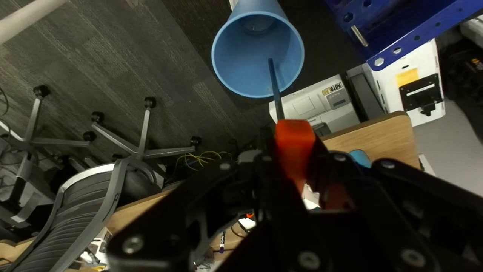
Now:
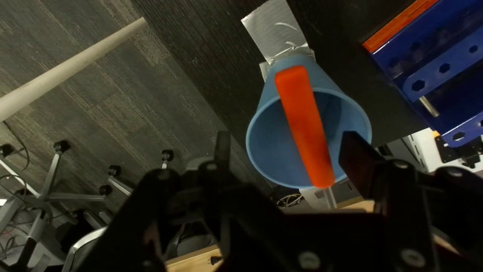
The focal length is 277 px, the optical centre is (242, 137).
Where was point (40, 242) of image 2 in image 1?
[29, 182]
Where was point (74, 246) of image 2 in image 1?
[63, 186]
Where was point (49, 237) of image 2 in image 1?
[38, 178]
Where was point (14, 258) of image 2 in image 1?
[5, 197]
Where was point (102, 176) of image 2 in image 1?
[85, 122]
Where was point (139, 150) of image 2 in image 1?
[121, 97]
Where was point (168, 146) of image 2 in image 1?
[150, 93]
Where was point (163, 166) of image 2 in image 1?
[147, 113]
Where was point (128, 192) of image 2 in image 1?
[114, 139]
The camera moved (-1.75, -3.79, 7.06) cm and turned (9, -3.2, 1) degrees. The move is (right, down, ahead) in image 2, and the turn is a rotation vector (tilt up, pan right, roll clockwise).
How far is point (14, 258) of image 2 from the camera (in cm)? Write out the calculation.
Match in image 1: (5, 197)
Lens distortion: small
Without the rotation = (5, 197) rotated by (-9, 3.2, -1) degrees = (22, 245)
Disparity in y = 245 - 258 = -13 px
Pixels from centre = 245 - 137 = 108 px
Depth = (focal length · move down - pixels from centre · move ahead) / disparity = (277 · (-3.79) - 108 · 7.06) / (-13) = (-1049.83 - 762.48) / (-13) = -1812.31 / (-13) = 139.4 cm
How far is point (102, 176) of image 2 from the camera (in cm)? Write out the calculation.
Match in image 1: (85, 122)
Lens distortion: small
Without the rotation = (85, 122) rotated by (-9, 3.2, -1) degrees = (104, 168)
Disparity in y = 168 - 176 = -8 px, too small to triangulate
Estimated depth ≈ 165.0 cm
